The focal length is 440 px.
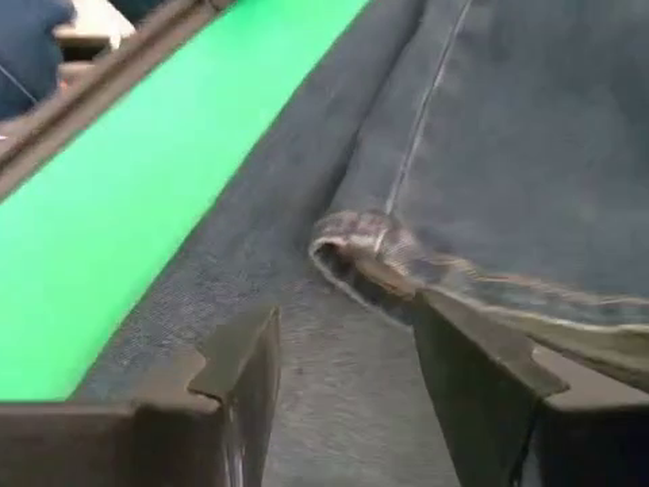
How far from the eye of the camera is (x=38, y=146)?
0.180 metres

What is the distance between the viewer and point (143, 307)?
18.1cm

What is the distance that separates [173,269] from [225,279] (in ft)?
0.074

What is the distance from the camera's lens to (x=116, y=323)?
17.9cm

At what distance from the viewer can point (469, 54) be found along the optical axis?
23.8 centimetres

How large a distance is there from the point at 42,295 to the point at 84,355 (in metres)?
0.030

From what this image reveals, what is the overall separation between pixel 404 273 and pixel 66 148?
155mm

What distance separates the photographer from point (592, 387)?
0.063 meters

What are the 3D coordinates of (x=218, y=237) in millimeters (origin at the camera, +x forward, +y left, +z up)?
(196, 48, 3)

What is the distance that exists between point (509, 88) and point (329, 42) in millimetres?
98

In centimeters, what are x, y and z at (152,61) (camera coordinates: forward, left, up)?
(19.8, 8.0, 8.4)

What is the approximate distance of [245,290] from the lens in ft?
0.635

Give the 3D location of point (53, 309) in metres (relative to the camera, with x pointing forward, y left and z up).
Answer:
(0.173, 0.111, -0.027)

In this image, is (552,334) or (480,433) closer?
(480,433)

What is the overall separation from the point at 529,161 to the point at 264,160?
0.435 feet

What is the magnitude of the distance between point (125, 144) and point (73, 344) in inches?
3.46

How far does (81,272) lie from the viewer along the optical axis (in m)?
0.178

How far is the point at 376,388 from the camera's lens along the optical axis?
0.187 meters

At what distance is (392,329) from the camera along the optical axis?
0.647ft

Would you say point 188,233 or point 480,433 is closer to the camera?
point 480,433
